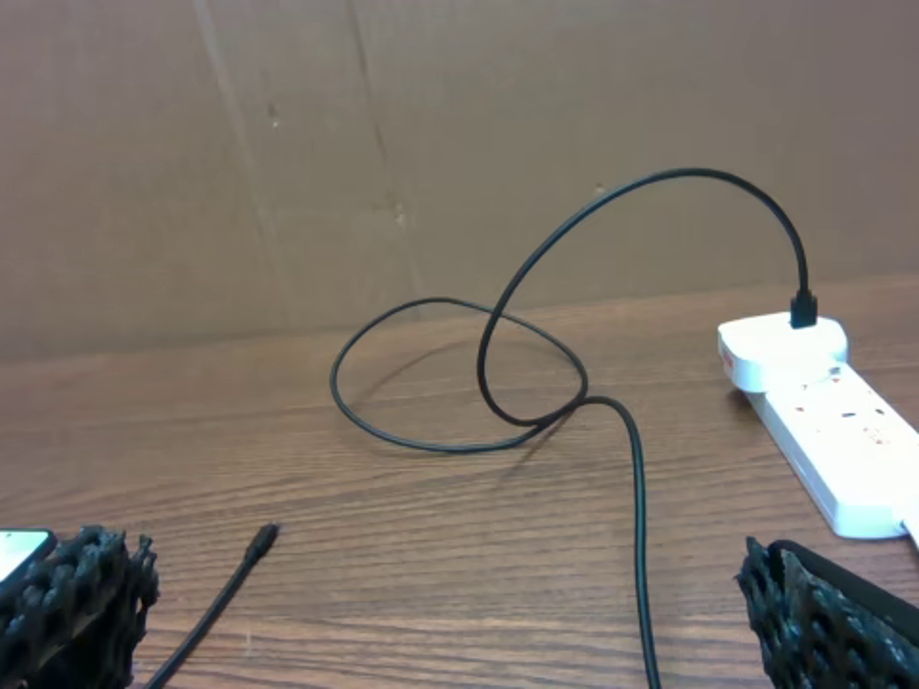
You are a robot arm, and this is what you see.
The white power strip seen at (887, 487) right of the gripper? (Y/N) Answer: Y
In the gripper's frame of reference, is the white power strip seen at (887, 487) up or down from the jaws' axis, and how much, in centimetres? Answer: It's 11.9 cm down.
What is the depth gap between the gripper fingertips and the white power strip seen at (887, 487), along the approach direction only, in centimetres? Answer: Looks like 17.5 cm.
